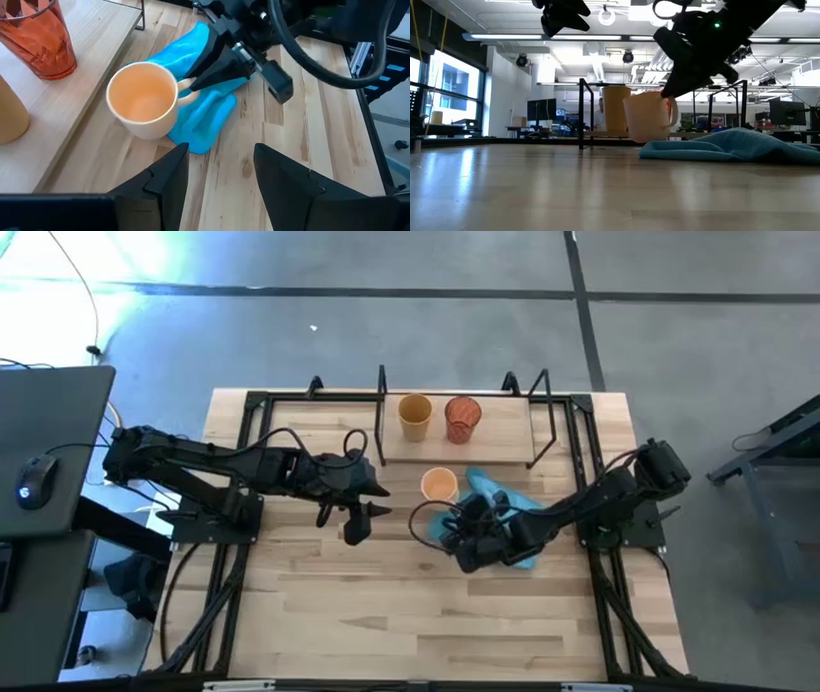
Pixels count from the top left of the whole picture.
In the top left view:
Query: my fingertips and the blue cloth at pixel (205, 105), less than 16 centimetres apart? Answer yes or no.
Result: no
